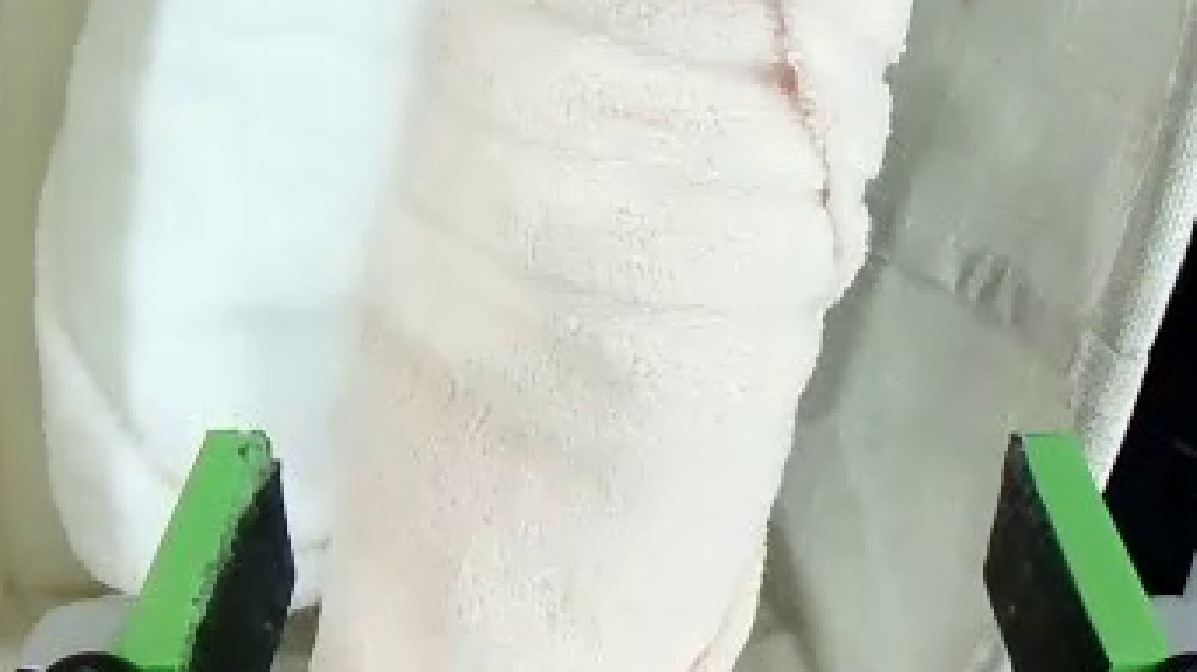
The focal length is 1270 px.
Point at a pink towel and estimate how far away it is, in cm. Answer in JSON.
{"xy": [617, 250], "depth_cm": 18.3}
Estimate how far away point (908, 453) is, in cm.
29.1
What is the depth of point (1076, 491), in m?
0.121
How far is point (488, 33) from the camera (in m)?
0.181
